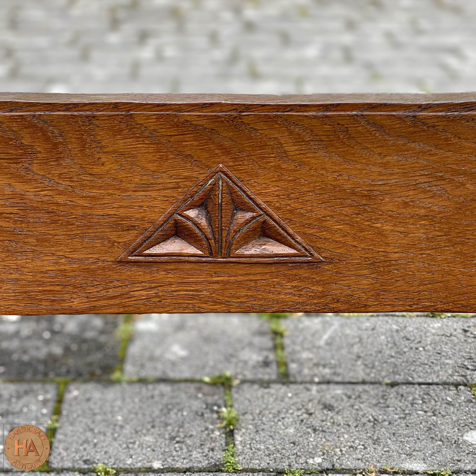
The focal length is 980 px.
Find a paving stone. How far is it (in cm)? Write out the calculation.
Position in the image: (139, 426)
Endpoints: (59, 428), (217, 422)
Apparent span = sqrt((217 - 59)**2 + (428 - 422)**2) = 158 px
True span ~ 12.9 cm
Depth = focal length * true span / apparent span = 980 * 12.9 / 158 = 80.0 cm
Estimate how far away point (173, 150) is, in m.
0.642
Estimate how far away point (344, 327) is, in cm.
91.0
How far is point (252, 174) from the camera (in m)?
0.650
